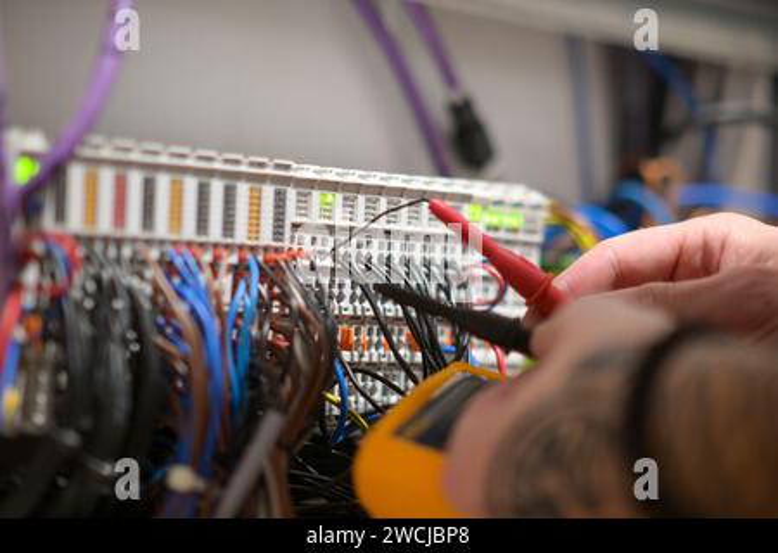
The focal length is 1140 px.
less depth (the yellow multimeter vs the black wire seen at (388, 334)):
the yellow multimeter
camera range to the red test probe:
43.8 cm
